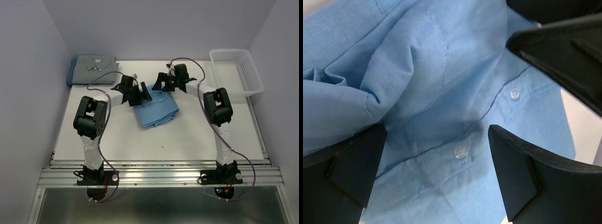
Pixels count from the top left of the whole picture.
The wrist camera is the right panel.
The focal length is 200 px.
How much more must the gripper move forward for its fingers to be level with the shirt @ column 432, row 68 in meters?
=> 0.020 m
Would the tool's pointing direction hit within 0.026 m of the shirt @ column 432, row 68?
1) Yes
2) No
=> 2
